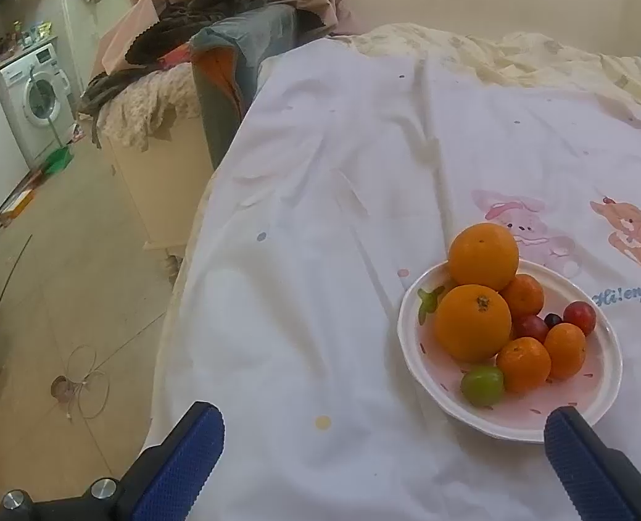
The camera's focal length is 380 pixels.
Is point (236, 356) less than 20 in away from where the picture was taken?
yep
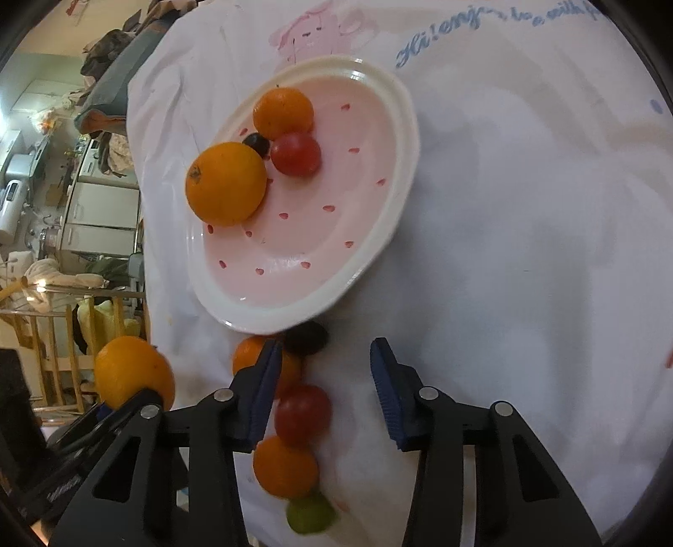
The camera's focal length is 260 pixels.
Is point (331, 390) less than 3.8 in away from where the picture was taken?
nope
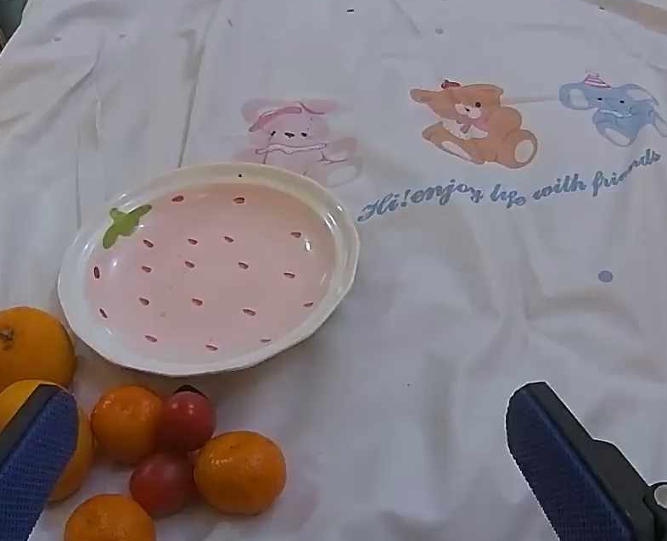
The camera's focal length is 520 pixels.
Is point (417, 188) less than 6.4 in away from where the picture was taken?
nope
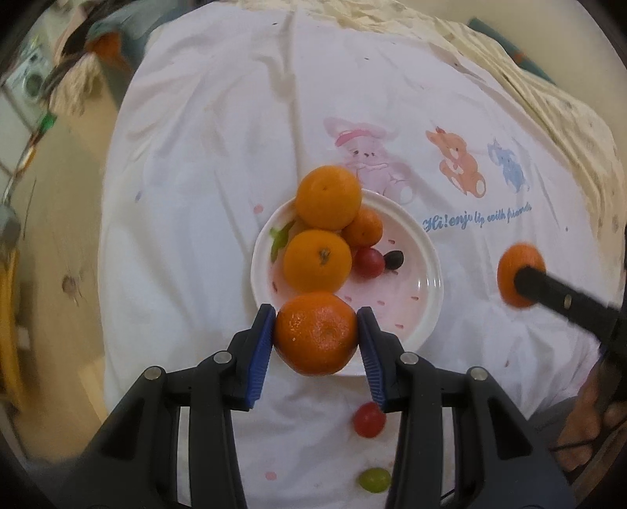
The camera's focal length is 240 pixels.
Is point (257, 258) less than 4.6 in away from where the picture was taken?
nope
